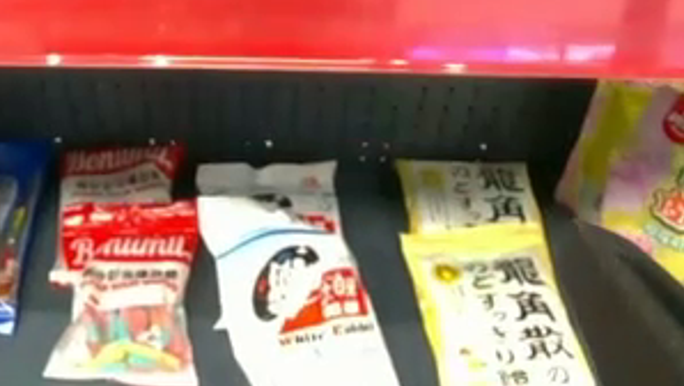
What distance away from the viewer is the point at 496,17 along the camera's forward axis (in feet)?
0.939

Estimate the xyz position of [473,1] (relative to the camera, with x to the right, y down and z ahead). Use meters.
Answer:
(0.044, -0.066, 0.283)

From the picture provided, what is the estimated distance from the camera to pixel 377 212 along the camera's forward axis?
0.670 metres

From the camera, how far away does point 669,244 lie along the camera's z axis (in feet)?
1.897

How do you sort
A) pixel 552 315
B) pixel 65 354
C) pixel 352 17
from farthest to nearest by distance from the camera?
pixel 552 315 > pixel 65 354 > pixel 352 17

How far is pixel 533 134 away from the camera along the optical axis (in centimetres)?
70.0

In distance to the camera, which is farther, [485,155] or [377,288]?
[485,155]

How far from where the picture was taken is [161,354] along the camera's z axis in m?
0.536

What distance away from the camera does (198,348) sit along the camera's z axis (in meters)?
0.559

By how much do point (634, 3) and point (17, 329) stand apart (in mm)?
467

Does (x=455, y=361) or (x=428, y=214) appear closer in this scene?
(x=455, y=361)

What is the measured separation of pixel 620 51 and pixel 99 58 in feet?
0.619

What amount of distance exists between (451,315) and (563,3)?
1.124 ft

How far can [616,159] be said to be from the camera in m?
0.582

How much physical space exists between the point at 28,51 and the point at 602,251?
0.223 m

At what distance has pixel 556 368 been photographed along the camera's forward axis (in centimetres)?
56.9

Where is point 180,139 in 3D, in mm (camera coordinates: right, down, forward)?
(-145, -47, 672)

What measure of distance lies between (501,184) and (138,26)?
0.465m

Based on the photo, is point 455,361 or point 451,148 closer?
point 455,361

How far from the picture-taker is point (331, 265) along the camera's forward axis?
0.563 meters

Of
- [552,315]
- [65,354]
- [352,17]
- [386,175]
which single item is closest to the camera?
[352,17]

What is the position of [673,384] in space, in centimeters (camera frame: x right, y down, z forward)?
(4.3, 2.6, 10.5)

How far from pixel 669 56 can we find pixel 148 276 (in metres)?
0.390
